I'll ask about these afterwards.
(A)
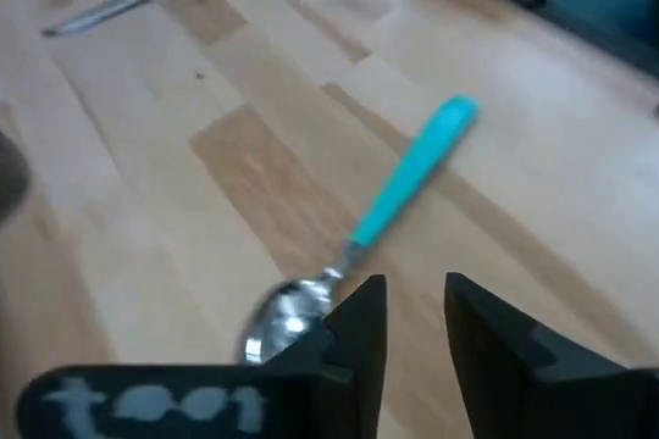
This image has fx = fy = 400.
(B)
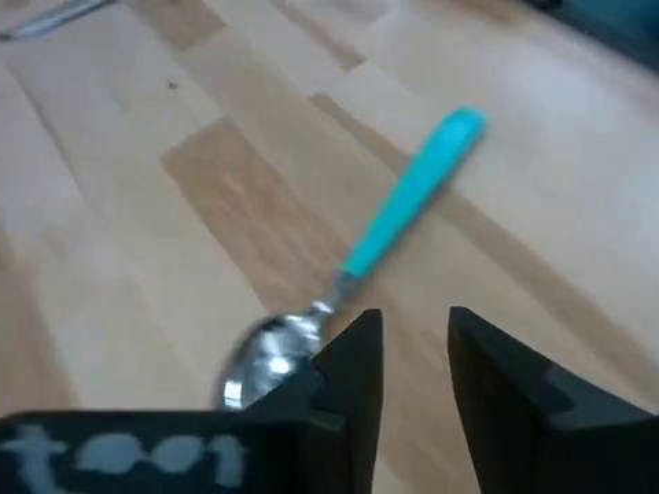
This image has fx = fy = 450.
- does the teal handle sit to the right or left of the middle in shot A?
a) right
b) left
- a
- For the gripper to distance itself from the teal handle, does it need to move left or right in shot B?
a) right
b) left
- b
